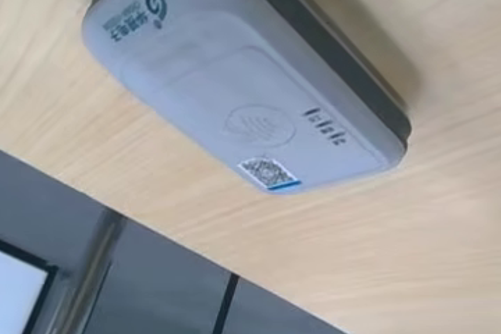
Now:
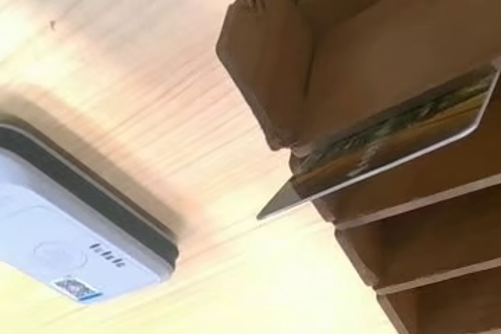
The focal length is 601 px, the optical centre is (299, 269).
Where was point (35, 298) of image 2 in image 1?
[205, 186]
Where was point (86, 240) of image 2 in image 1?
[303, 102]
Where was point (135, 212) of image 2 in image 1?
[366, 67]
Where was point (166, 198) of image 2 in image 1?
[412, 47]
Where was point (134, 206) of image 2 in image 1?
[362, 60]
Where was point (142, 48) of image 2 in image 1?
out of view
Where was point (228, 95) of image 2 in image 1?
out of view
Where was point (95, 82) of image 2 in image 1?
out of view
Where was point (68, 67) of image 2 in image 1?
out of view
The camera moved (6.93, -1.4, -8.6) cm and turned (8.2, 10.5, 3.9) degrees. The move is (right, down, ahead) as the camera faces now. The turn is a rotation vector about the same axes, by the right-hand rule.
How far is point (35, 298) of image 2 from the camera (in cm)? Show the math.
Same point in image 1: (205, 186)
Lens distortion: small
With the camera's turn undone = (205, 186) rotated by (-8.2, -10.5, -3.9) degrees = (86, 282)
Shift in x = 86 - 35 = 51 px
Pixels from centre = 86 - 299 = -213 px
Depth = (focal length · move right - pixels from centre · move ahead) / shift = (601 · 6.93 - (-213) · (-8.6)) / 51 = (4164.93 - 1831.8) / 51 = 2333.13 / 51 = 45.7 cm
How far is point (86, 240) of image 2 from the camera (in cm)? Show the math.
Same point in image 1: (303, 102)
Lens distortion: small
With the camera's turn undone = (303, 102) rotated by (-8.2, -10.5, -3.9) degrees = (185, 194)
Shift in x = 185 - 86 = 99 px
Pixels from centre = 185 - 299 = -114 px
Depth = (focal length · move right - pixels from centre · move ahead) / shift = (601 · 6.93 - (-114) · (-8.6)) / 99 = (4164.93 - 980.4) / 99 = 3184.53 / 99 = 32.2 cm
